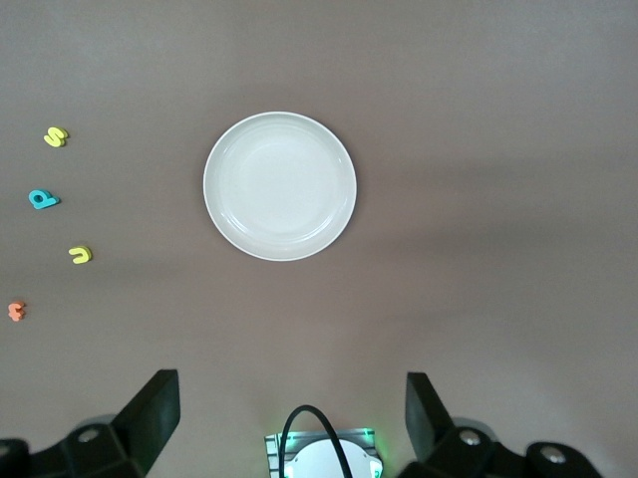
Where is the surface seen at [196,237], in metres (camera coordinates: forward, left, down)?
(0.547, 0.177, -0.004)

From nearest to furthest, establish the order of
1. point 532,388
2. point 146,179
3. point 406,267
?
point 146,179
point 406,267
point 532,388

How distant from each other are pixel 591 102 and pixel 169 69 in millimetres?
538

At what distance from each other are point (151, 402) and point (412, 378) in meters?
0.09

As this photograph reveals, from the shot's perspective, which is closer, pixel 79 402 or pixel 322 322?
pixel 322 322

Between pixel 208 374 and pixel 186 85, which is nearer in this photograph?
pixel 186 85

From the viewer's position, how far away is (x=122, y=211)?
0.53 metres

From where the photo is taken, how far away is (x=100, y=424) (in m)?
0.11

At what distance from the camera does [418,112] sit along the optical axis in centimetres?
49.5

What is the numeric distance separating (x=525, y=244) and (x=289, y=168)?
1.194 feet

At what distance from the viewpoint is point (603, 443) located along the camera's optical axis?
724 millimetres

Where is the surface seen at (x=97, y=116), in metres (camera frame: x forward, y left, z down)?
(0.484, 0.284, -0.158)

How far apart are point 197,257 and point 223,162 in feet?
0.49

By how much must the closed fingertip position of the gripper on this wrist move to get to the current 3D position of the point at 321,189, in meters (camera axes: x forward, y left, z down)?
(0.359, -0.011, -0.129)

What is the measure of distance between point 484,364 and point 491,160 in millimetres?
345

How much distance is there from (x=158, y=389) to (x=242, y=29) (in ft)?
1.46

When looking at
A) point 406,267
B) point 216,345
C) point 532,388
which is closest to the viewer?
point 406,267

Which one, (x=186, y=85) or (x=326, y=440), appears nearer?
(x=186, y=85)

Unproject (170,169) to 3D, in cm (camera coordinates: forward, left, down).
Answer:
(51.1, 20.0, -9.4)

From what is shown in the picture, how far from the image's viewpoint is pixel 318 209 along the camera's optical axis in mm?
533

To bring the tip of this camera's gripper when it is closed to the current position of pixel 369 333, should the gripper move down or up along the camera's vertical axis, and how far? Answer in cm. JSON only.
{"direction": "down", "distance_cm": 8.8}

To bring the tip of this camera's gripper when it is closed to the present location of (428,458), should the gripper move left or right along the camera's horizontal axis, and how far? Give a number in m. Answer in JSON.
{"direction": "right", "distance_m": 0.037}

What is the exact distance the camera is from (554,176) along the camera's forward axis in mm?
533

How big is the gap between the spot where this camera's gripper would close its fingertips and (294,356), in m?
0.48

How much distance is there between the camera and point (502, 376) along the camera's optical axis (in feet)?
2.16

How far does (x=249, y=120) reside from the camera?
47.0cm

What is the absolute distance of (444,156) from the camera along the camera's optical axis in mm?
517
